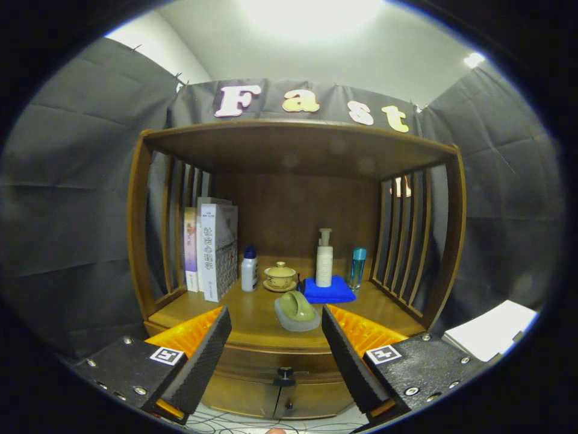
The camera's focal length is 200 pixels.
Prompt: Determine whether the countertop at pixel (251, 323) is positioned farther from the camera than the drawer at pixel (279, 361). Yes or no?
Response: yes

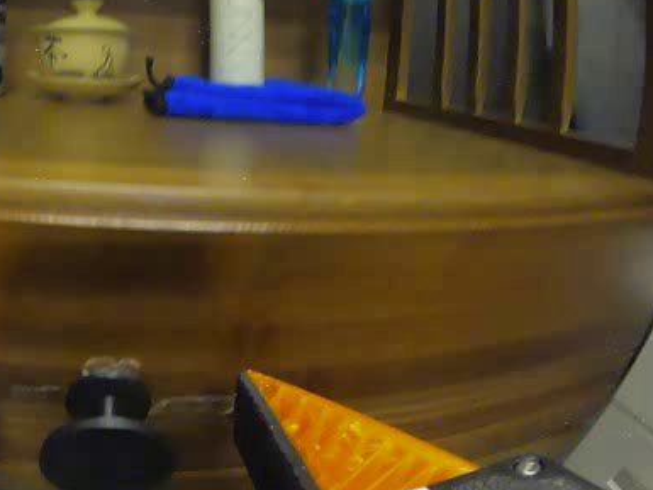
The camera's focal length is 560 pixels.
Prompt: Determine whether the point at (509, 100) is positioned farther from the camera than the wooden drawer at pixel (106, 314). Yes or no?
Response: yes

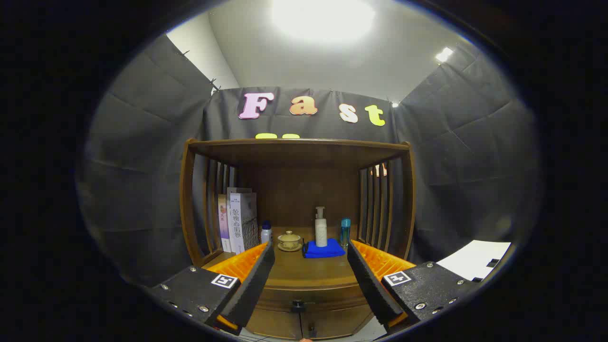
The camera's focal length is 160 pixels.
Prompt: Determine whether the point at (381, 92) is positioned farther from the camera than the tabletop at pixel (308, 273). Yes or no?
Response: yes

